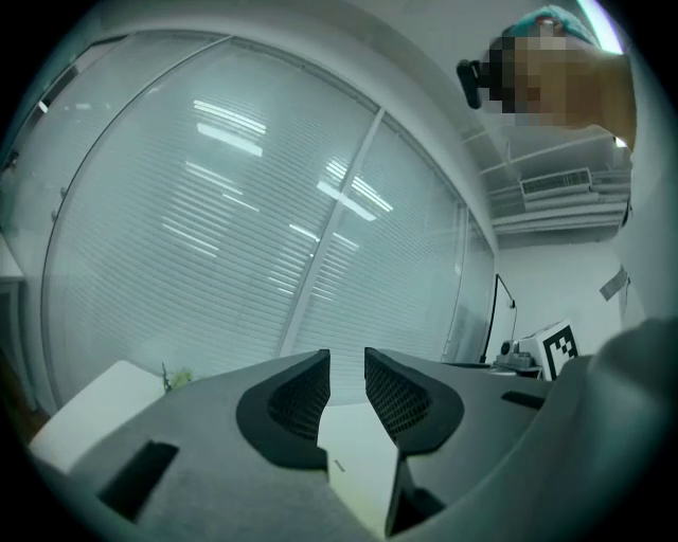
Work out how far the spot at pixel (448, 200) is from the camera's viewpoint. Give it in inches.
approx. 40.4 in
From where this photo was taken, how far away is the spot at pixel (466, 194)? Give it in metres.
approx. 1.185 m
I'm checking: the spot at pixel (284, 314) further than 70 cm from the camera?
nope
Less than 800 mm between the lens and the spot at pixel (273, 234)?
yep
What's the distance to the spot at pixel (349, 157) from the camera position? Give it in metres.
approx. 0.617 m
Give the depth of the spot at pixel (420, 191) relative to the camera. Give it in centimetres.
approx. 84.9 cm
